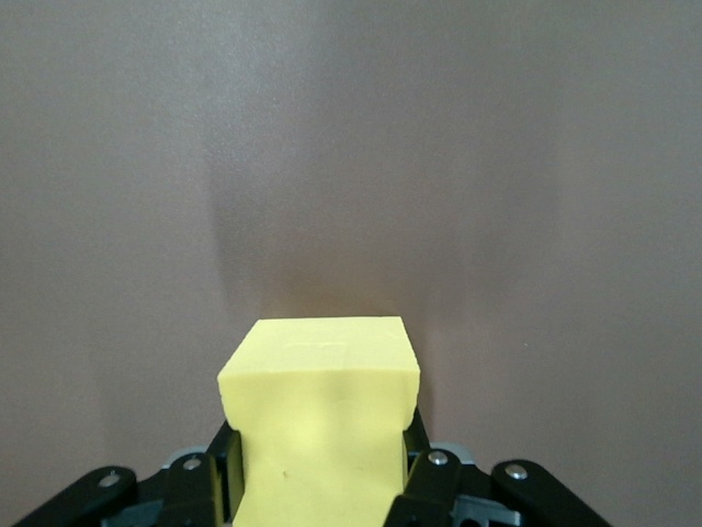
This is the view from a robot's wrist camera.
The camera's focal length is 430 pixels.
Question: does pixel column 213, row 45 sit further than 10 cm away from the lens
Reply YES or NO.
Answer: YES

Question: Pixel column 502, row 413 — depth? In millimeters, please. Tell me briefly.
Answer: Looking through the camera, pixel column 502, row 413 is about 196 mm away.

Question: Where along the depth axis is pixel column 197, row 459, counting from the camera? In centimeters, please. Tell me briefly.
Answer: Pixel column 197, row 459 sits 11.5 cm from the camera.

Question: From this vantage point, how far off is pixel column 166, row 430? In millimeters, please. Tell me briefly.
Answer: Pixel column 166, row 430 appears at a camera distance of 191 mm.

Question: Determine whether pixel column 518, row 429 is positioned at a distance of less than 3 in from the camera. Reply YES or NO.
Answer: NO

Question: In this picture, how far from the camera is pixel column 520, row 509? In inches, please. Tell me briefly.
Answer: Relative to the camera, pixel column 520, row 509 sits at a depth of 3.7 in.

